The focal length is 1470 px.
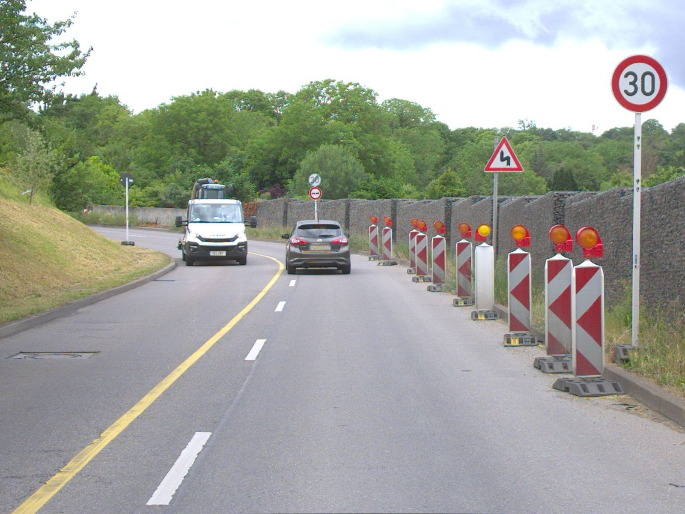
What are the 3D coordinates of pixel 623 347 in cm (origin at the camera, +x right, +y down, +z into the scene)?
(291, 93, 1513)

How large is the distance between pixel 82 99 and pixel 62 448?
1723 cm

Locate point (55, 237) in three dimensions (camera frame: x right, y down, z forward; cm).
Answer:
(-767, -50, 3924)

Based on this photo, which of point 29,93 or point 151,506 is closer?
point 151,506

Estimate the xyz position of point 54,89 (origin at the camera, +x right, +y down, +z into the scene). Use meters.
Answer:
(-5.49, -3.17, 28.07)

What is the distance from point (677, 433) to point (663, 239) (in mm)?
6664

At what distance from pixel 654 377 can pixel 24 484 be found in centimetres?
693

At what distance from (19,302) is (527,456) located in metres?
17.5

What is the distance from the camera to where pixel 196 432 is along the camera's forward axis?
11.3 metres

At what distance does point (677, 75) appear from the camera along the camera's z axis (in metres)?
14.8

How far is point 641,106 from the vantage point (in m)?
14.8

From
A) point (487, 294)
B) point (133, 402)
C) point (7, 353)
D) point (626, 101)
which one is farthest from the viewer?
point (487, 294)

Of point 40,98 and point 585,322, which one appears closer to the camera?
point 585,322

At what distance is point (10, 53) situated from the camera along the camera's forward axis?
86.2 ft

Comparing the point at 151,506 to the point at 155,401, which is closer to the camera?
the point at 151,506

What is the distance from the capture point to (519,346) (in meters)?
18.7

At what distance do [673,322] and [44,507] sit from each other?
7842 mm

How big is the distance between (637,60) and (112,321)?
39.4ft

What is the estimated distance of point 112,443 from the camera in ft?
34.9

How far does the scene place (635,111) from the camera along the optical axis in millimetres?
14824

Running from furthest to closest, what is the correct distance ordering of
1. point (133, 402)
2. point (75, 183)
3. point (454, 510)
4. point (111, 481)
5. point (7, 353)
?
point (75, 183)
point (7, 353)
point (133, 402)
point (111, 481)
point (454, 510)

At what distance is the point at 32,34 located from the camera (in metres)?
27.3

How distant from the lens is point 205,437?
36.4ft
